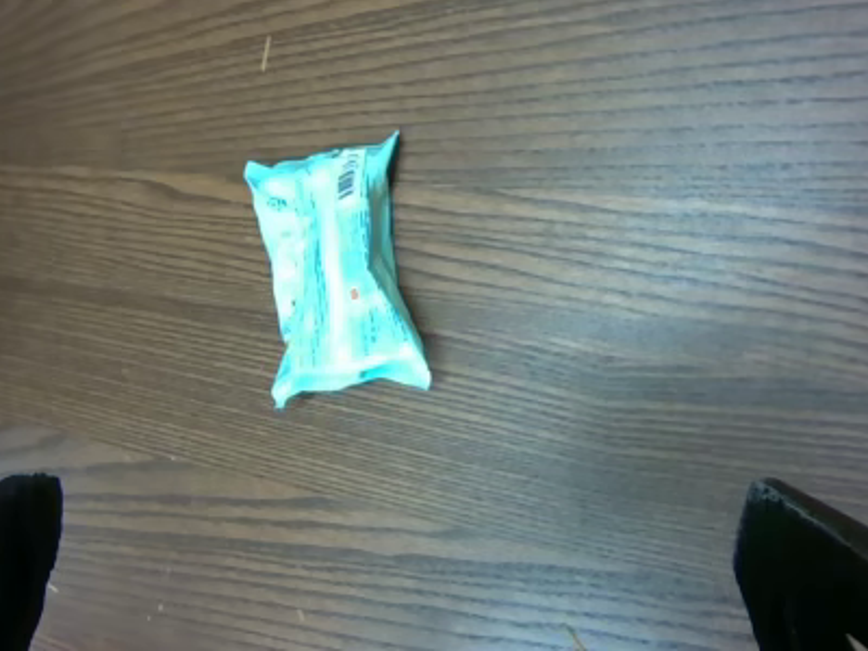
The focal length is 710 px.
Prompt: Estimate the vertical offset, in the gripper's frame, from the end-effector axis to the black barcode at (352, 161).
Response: Down 3 centimetres

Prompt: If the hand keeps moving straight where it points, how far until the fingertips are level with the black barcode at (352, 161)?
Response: About 27 centimetres

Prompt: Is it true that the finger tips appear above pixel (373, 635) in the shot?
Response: Yes

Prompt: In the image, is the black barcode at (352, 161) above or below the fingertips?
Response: Above

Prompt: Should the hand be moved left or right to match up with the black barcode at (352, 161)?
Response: Left

